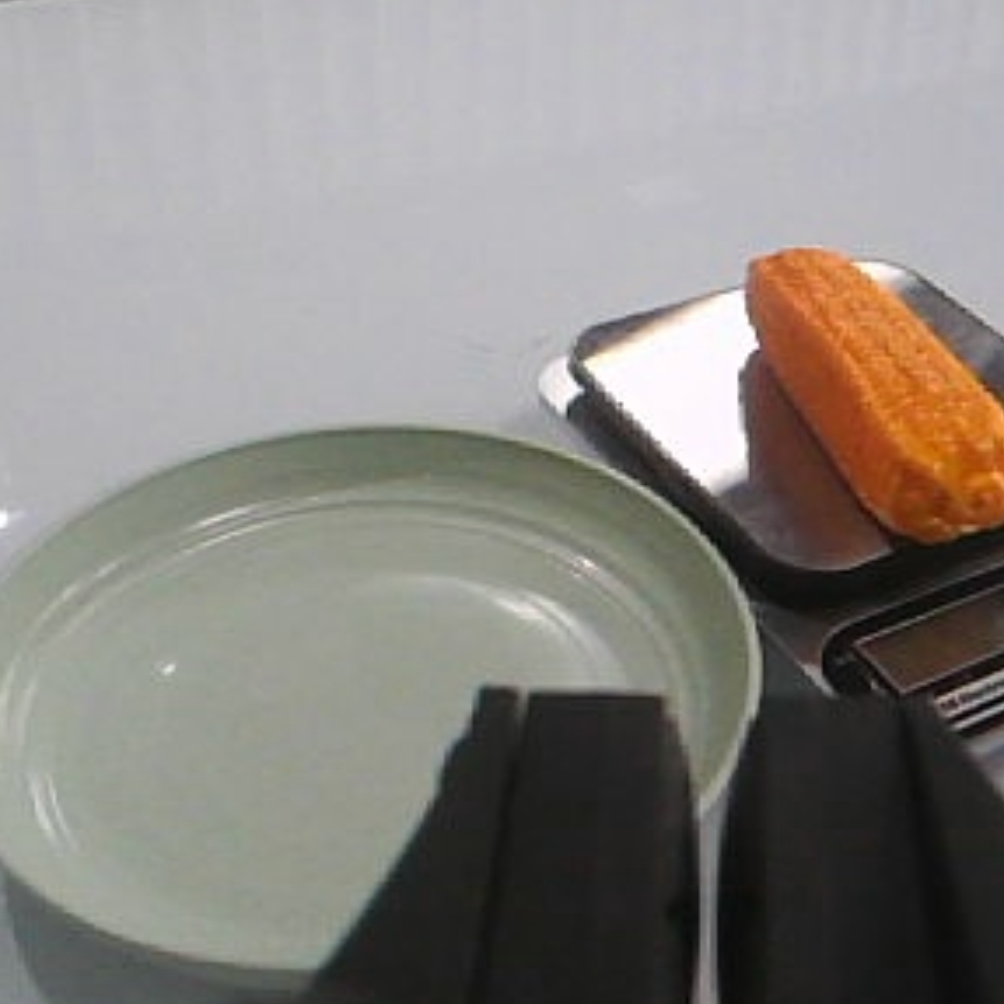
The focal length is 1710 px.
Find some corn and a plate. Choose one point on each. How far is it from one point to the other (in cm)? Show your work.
Corn: pixel (925, 442), depth ≈ 45.0 cm
Plate: pixel (208, 701), depth ≈ 44.6 cm
Offset in the image plane ≈ 19.8 cm
Depth offset = 45.0 - 44.6 = 0.4 cm
Total distance = √(offset in the image plane² + depth offset²) = √(19.8² + 0.4²) = 19.8 cm
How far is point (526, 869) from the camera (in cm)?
9.3
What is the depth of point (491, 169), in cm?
73.8
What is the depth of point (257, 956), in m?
0.363
